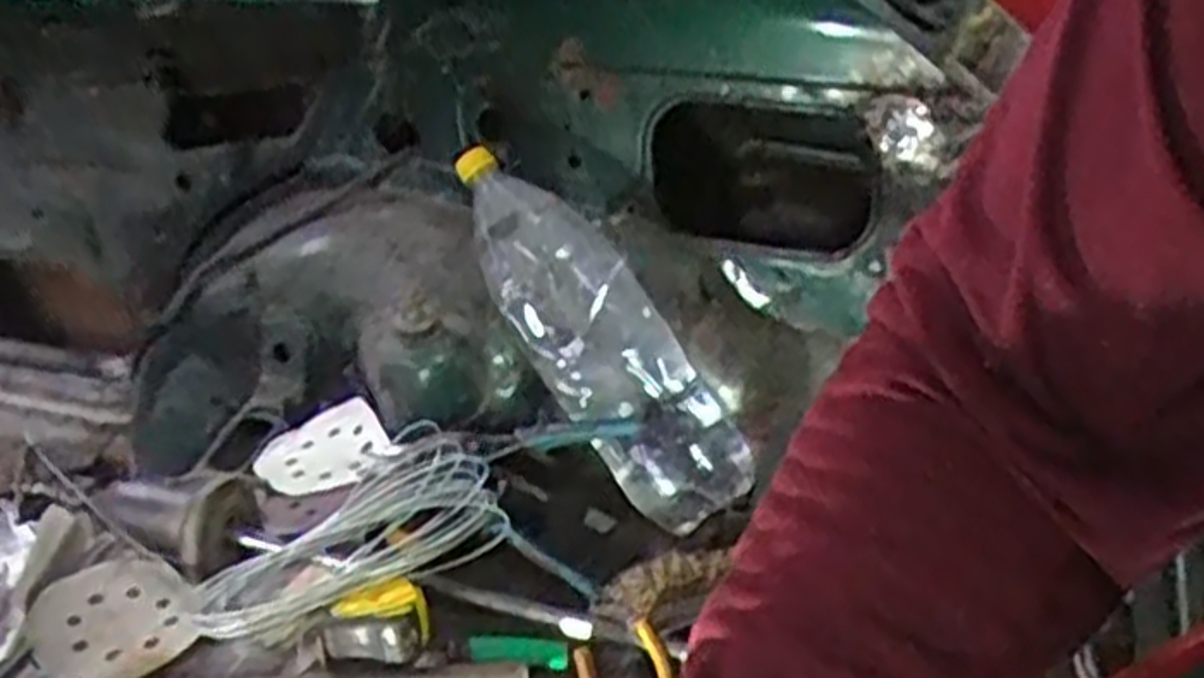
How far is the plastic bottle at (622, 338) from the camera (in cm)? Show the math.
Opposite edges: (469, 147), (714, 515)
Actual size: about 34.2 cm
Size in the image = sqrt((714 - 469)^2 + (515 - 147)^2) = 442 px
Focal length: about 1150 px
Distance from the camera = focal length * actual size / size in the image = 1150 * 34.2 / 442 = 89.0 cm
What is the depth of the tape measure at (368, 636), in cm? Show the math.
Opposite edges: (322, 631), (430, 631)
Actual size: about 7.3 cm
Size in the image = 430 - 322 = 108 px
Distance from the camera = focal length * actual size / size in the image = 1150 * 7.3 / 108 = 77.7 cm
